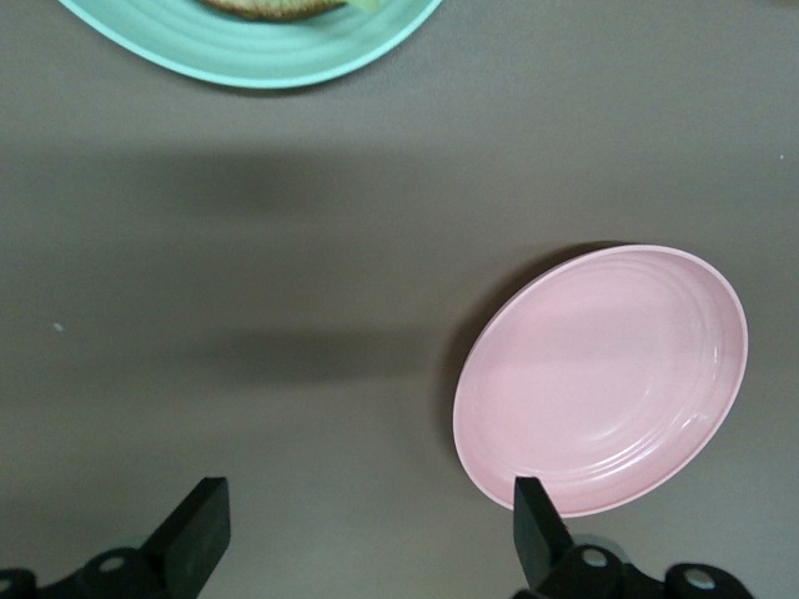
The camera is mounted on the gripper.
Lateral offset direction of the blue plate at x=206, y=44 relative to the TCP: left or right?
Pretty sure it's left.
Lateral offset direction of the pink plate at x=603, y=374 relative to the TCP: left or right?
Pretty sure it's right.
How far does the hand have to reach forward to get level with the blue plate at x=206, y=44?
Estimated 5.4 centimeters.
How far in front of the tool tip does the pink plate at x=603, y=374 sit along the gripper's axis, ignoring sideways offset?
15.9 centimeters along the approach axis.
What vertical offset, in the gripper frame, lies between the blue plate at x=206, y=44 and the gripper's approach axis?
About 16.9 centimeters up.
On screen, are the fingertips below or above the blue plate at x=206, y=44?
The fingertips appear below the blue plate at x=206, y=44 in the camera image.
